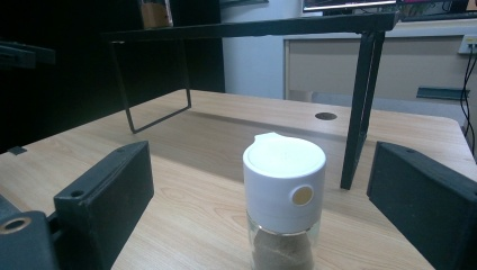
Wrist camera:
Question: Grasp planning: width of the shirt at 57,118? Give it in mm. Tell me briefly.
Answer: I can't spot any shirt.

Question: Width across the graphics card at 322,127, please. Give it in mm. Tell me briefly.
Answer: I'd need a view that shows the graphics card, and this one doesn't.

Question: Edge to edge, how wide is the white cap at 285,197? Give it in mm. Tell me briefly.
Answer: Maybe 65 mm.

